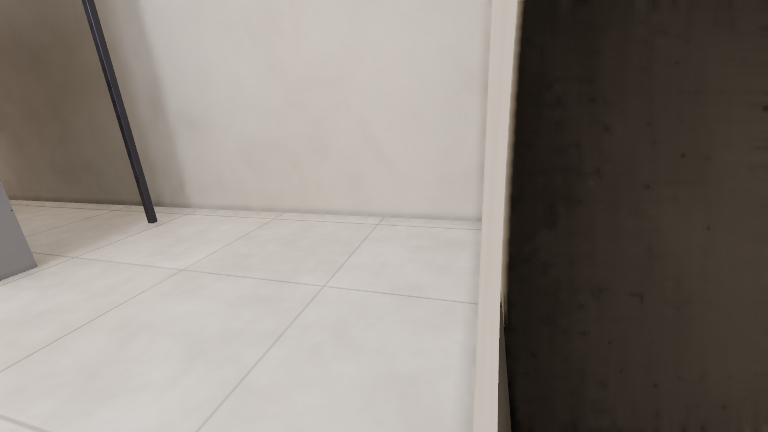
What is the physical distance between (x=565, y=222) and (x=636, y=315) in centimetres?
12.8

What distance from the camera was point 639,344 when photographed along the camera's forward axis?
0.128m

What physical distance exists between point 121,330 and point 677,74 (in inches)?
43.92

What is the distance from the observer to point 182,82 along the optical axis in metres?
1.664

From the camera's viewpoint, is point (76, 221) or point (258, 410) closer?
point (258, 410)

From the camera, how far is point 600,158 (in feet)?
0.593

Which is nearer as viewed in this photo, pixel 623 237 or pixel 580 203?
pixel 623 237

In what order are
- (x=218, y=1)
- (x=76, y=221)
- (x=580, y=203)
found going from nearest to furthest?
(x=580, y=203) < (x=218, y=1) < (x=76, y=221)

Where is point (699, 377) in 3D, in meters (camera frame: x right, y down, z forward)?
(0.090, 0.046, 0.093)

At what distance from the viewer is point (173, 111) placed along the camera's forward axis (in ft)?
5.697

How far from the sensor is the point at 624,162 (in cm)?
14.9

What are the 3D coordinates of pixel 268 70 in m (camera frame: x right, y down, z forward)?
(-0.532, -0.670, 1.513)

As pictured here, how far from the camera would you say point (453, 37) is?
49.53 inches

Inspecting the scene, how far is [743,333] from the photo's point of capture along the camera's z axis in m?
0.079

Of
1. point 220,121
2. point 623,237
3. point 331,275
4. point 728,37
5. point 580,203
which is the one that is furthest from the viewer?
point 220,121

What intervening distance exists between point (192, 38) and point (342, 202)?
1057 millimetres

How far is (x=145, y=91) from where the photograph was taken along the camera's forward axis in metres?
1.746

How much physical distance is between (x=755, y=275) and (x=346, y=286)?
0.956m

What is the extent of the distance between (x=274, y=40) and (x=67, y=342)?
4.278ft

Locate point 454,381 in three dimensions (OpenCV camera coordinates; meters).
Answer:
(0.136, 0.319, 0.633)

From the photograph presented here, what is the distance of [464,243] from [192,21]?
160.4cm

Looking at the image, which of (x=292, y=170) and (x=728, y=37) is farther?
(x=292, y=170)

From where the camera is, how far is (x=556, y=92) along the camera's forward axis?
0.995ft
